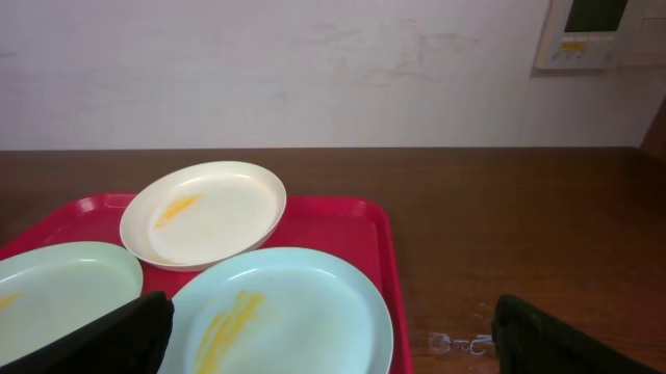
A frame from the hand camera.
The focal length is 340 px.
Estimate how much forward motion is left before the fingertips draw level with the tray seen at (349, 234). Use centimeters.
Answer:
Something like 26.3 centimetres.
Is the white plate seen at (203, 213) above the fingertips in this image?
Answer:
Yes.
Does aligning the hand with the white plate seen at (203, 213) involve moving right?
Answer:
no
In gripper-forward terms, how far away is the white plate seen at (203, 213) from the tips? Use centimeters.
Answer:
Looks like 28.7 centimetres.
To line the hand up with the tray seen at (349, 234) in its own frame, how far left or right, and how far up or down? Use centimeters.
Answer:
Aligning the claw with the tray seen at (349, 234) in the gripper's frame takes 2.0 centimetres to the right and 14.4 centimetres down.
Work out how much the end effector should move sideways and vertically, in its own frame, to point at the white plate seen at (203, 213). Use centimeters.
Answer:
Go 15.6 centimetres to the left and 13.0 centimetres down.
